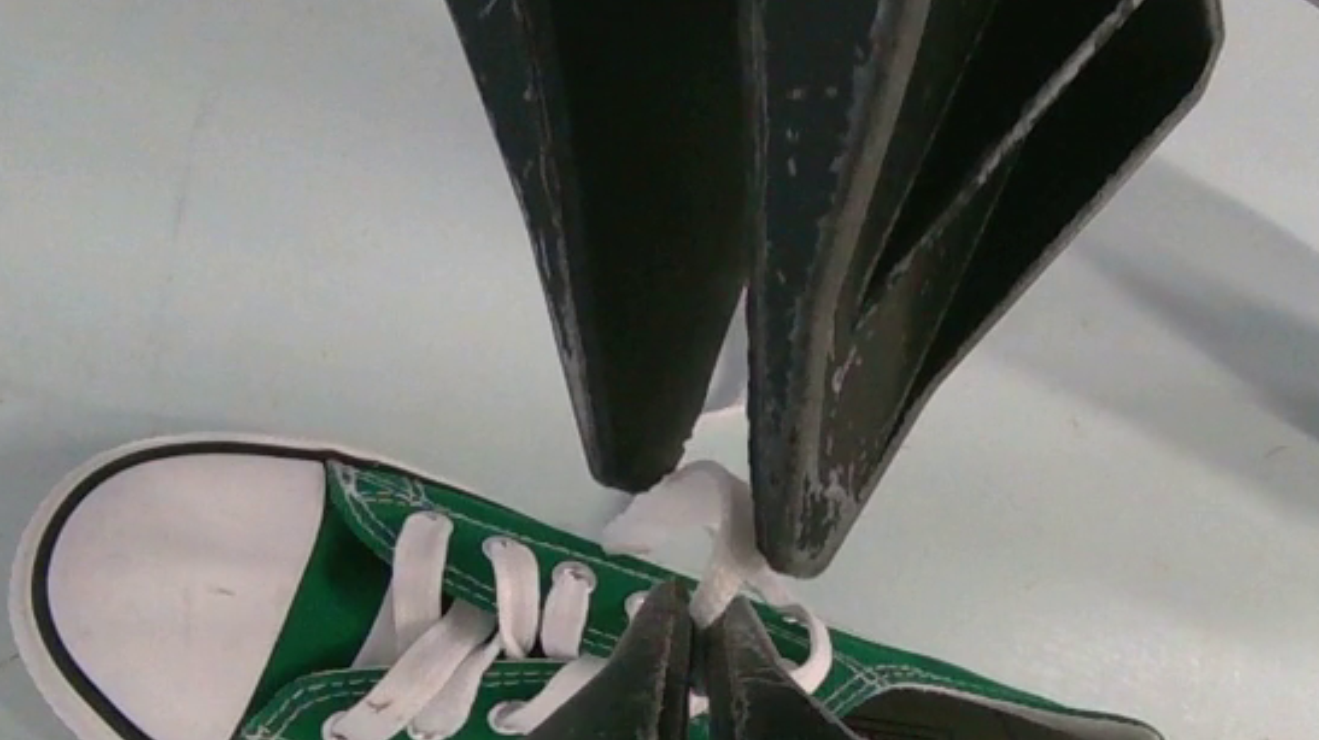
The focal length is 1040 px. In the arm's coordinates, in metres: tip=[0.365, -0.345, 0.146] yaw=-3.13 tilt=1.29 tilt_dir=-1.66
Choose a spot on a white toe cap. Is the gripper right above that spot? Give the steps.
White toe cap: at (179, 555)
Where the gripper would land: (699, 610)
Offset right in the picture ~ -0.084 m
Offset up in the picture ~ 0.029 m
Picture right, in the arm's axes = (cos(yaw), sin(yaw)) = (cos(-3.13), sin(-3.13)) = (-1.000, -0.012)
Picture up, in the arm's axes = (-sin(yaw), cos(yaw)) = (0.012, -1.000)
Move = offset right * picture right + offset up * picture up = -0.084 * (-1.000, -0.012) + 0.029 * (0.012, -1.000) = (0.084, -0.028) m
Goal = tip + move = (0.365, -0.345) + (0.084, -0.028) = (0.449, -0.373) m
Distance to move = sqrt(0.084**2 + (-0.028)**2) = 0.089 m
Lined up (within 0.02 m)? 0.089 >= 0.02, so no
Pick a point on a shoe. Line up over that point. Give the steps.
Shoe: at (307, 627)
Where the gripper would land: (699, 610)
Offset right in the picture ~ -0.056 m
Offset up in the picture ~ 0.016 m
Picture right, in the arm's axes = (cos(yaw), sin(yaw)) = (cos(-3.13), sin(-3.13)) = (-1.000, -0.012)
Picture up, in the arm's axes = (-sin(yaw), cos(yaw)) = (0.012, -1.000)
Move = offset right * picture right + offset up * picture up = -0.056 * (-1.000, -0.012) + 0.016 * (0.012, -1.000) = (0.056, -0.015) m
Goal = tip + move = (0.365, -0.345) + (0.056, -0.015) = (0.421, -0.360) m
Distance to move = sqrt(0.056**2 + (-0.015)**2) = 0.058 m
Lined up before moving (within 0.02 m)? 0.058 >= 0.02, so no
